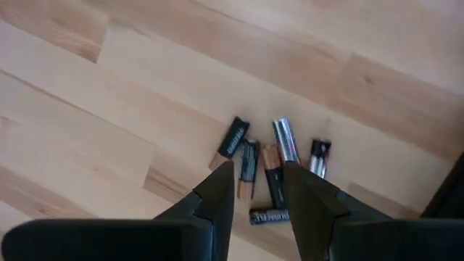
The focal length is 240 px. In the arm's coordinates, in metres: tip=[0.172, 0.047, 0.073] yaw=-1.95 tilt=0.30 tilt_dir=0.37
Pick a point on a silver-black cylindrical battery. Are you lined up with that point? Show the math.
Silver-black cylindrical battery: pixel (283, 127)
Where the gripper would land: (269, 142)
Offset right in the image ~ 0.011 m
Offset up in the image ~ 0.013 m
Image right, in the arm's axes = (cos(yaw), sin(yaw)) = (cos(-1.95), sin(-1.95)) = (-0.370, -0.929)
Image up, in the arm's axes = (-sin(yaw), cos(yaw)) = (0.929, -0.370)
Move = offset right * image right + offset up * image up = 0.011 * (-0.370, -0.929) + 0.013 * (0.929, -0.370) = (0.008, -0.015) m
New position = tip + move = (0.172, 0.047) + (0.008, -0.015) = (0.180, 0.032) m
Length of the move = sqrt(0.008**2 + (-0.015)**2) = 0.017 m
Lined up (within 0.02 m)? 0.017 < 0.02, so yes
